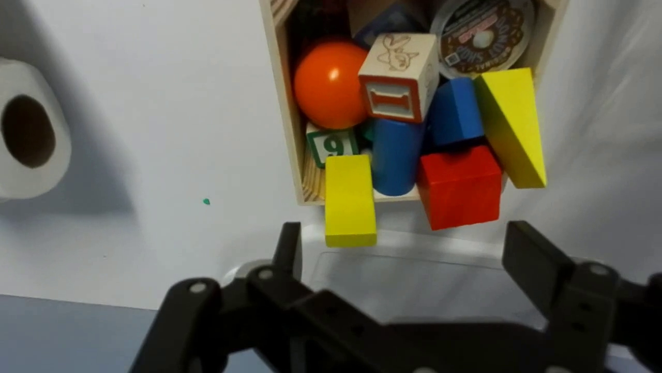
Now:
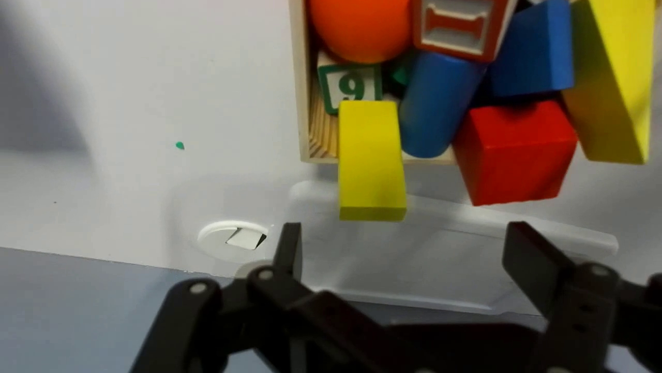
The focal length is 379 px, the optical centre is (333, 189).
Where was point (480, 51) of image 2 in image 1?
[412, 116]
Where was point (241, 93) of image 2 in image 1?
[254, 156]
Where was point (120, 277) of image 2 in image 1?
hidden
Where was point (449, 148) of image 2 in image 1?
[414, 187]
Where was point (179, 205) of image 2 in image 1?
[207, 253]
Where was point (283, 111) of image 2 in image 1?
[287, 168]
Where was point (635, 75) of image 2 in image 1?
[525, 125]
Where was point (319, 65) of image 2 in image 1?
[307, 132]
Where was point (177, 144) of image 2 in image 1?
[204, 200]
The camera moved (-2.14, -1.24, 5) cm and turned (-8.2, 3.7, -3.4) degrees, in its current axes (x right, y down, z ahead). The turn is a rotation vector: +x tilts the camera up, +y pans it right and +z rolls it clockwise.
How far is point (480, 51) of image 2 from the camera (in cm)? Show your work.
Same point in image 1: (412, 116)
Lens distortion: small
Corrected for the turn = (412, 116) rotated by (8.2, -3.7, 3.4) degrees = (395, 63)
Disparity in x = 395 - 480 = -85 px
Pixels from centre = 395 - 333 = 62 px
Depth = (focal length * move right - pixels from centre * move ahead) / disparity = (379 * (-2.14) - 62 * 5) / (-85) = (-811.06 - 310) / (-85) = -1121.06 / (-85) = 13.2 cm
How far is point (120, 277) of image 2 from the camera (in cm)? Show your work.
Same point in image 1: hidden, so can't triangulate
Depth by eye: about 40.3 cm
